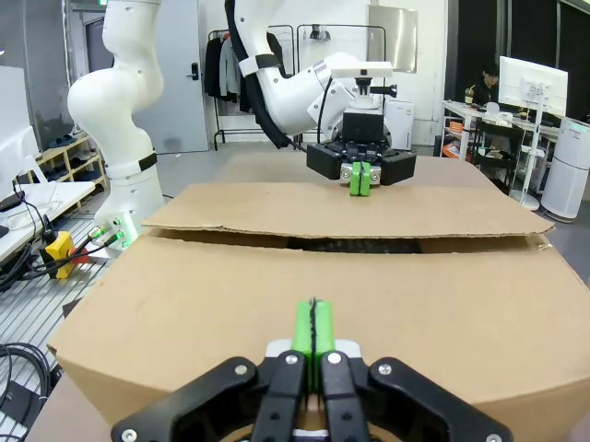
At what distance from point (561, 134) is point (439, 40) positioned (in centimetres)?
208.3

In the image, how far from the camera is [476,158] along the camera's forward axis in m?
2.38

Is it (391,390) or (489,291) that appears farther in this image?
(489,291)

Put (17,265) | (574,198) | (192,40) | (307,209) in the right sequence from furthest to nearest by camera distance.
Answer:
1. (192,40)
2. (574,198)
3. (17,265)
4. (307,209)

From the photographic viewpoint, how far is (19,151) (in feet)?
2.32

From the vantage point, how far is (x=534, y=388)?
115 mm

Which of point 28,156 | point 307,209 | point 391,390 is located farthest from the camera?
point 28,156

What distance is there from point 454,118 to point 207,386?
11.177 feet

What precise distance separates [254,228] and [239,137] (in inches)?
160.06

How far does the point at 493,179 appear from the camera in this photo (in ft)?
8.13

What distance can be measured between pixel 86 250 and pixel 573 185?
10.241 feet

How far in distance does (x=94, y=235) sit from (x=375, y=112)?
23.84 inches

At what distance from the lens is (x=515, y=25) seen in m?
2.89

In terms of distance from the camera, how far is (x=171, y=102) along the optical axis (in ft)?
11.43

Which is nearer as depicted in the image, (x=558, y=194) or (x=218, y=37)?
(x=558, y=194)

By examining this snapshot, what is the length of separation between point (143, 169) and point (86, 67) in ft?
15.61

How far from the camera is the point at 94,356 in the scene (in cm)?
14.0

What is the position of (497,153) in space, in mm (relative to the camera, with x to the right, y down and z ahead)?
(1687, -643, 2336)

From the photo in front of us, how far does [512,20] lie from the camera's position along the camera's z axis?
2.87 m

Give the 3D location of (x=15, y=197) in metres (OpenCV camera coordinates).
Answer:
(-0.918, -0.107, 0.790)

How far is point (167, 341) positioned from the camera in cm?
15.5

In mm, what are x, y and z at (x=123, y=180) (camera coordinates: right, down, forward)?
(-353, -101, 609)

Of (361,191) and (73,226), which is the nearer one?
(361,191)
